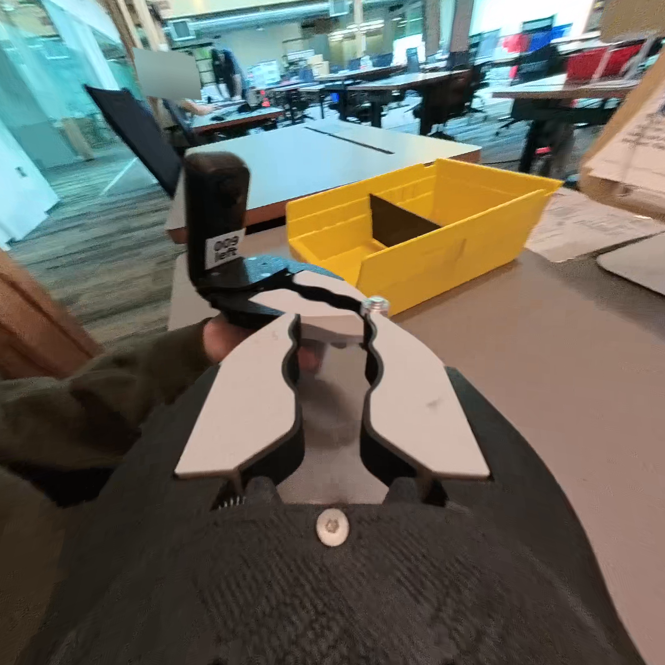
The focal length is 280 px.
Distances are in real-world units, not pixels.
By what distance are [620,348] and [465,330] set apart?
0.14 meters

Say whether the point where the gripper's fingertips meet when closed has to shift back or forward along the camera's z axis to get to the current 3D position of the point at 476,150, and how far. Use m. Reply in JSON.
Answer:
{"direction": "forward", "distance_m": 0.530}

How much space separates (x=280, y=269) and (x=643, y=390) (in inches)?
12.94

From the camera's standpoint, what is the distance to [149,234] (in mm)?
2726

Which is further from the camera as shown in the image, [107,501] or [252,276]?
[252,276]

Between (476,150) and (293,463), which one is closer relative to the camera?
(293,463)

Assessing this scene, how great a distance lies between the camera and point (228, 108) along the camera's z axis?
2710mm

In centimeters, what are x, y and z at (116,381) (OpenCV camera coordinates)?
(-18.7, 4.2, 24.2)

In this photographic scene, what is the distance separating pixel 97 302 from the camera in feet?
6.21

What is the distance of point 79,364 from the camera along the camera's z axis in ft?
2.17

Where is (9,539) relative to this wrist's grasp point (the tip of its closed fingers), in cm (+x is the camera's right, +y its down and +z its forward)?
(-18.6, 12.7, 1.6)

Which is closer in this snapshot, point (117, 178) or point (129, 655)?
point (129, 655)

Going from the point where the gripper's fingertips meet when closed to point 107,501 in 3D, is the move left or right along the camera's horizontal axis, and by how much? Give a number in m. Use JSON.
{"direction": "left", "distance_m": 0.046}

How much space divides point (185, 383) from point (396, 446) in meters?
0.23

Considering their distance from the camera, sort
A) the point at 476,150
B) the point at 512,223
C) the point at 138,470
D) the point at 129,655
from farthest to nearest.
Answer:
the point at 476,150, the point at 512,223, the point at 138,470, the point at 129,655

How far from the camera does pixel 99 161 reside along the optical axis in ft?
15.00

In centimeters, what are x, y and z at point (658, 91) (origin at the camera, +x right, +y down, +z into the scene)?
(32.7, -24.1, 28.0)

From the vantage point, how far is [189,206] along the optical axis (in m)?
0.20

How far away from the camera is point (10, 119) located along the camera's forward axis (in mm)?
3523

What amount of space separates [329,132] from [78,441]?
134.2 centimetres

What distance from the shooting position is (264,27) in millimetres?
4949

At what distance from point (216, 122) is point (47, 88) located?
3.66m

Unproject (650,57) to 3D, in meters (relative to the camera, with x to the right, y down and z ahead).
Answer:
(1.518, -1.311, 1.331)

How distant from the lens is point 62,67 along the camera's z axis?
13.476 feet

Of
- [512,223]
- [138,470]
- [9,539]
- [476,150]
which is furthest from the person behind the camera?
[476,150]

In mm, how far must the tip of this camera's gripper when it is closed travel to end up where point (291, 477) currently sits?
154

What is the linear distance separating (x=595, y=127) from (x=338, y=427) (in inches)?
166.73
